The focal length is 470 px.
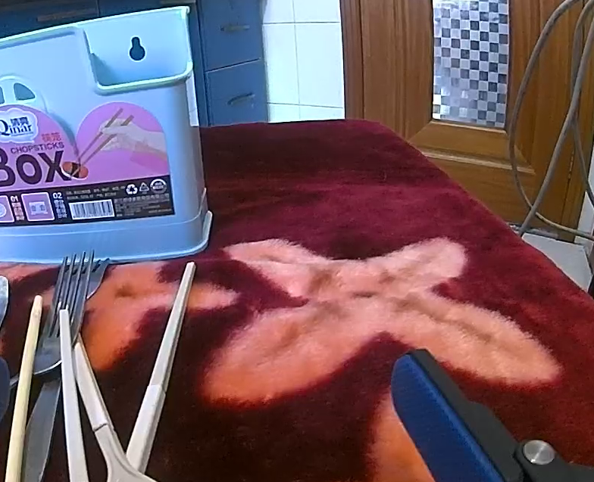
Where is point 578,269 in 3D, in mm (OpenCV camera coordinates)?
(903, 97, 1280)

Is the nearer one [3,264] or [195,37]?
[3,264]

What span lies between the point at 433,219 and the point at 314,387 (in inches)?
7.10

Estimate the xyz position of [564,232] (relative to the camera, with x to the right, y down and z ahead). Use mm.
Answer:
(933, -18, 1415)

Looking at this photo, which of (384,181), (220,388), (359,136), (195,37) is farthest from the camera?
(195,37)

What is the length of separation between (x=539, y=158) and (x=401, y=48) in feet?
1.893

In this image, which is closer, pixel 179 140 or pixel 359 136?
pixel 179 140

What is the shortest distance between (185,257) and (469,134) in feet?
4.580

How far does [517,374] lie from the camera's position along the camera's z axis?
163mm

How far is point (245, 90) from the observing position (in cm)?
149.9

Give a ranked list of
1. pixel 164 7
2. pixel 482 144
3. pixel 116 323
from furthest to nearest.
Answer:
pixel 482 144
pixel 164 7
pixel 116 323

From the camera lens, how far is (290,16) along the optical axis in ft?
4.897

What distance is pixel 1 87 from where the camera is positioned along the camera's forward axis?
8.05 inches

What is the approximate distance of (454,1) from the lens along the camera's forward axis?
1272 mm

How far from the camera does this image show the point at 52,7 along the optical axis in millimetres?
737

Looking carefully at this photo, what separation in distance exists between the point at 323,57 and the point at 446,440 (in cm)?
158.7

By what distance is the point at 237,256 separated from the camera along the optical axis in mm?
260

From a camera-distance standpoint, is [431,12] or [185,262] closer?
[185,262]

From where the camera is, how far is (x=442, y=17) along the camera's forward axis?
131.1cm

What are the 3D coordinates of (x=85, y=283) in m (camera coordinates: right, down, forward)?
(-0.108, 0.023, 0.221)

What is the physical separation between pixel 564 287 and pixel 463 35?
52.89 inches

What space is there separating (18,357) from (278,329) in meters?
0.113

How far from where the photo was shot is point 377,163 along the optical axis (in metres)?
0.405
